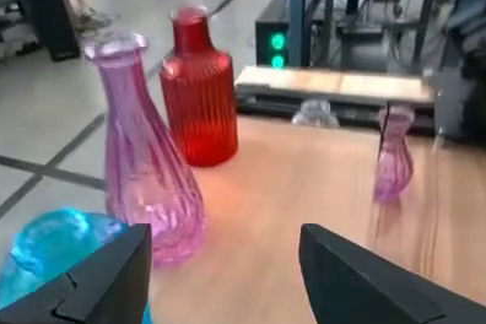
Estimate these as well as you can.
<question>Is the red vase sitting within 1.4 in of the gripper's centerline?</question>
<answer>Yes.</answer>
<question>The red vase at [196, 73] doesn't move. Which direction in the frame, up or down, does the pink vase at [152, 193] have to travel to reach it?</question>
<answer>Up.</answer>
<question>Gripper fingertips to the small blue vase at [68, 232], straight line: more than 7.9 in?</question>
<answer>No.</answer>
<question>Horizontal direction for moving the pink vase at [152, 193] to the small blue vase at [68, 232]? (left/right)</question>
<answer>Left.</answer>
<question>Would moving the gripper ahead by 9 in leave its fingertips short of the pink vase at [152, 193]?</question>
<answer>No.</answer>
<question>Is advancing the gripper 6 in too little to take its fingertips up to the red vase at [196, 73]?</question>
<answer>Yes.</answer>
